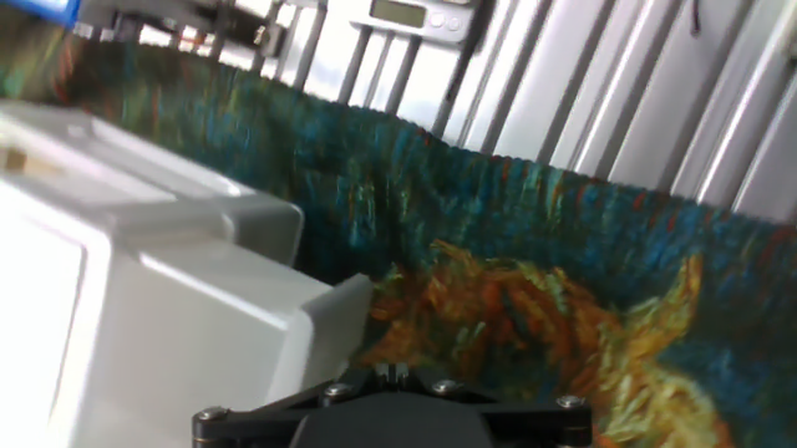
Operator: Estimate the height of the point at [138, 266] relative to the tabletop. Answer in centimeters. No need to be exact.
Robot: around 18 centimeters
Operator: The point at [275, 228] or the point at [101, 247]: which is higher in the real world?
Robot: the point at [101, 247]
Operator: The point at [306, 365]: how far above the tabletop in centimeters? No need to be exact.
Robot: around 18 centimeters
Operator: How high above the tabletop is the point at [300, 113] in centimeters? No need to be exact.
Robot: around 0 centimeters
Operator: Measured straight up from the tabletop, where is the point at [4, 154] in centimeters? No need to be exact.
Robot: around 8 centimeters
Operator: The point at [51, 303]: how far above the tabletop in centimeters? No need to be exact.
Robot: around 18 centimeters
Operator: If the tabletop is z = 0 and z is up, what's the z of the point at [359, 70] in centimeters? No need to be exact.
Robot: around 0 centimeters
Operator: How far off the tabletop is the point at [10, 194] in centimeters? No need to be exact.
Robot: around 18 centimeters
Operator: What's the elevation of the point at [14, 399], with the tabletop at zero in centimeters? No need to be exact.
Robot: around 17 centimeters
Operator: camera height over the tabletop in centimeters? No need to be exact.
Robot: around 41 centimeters
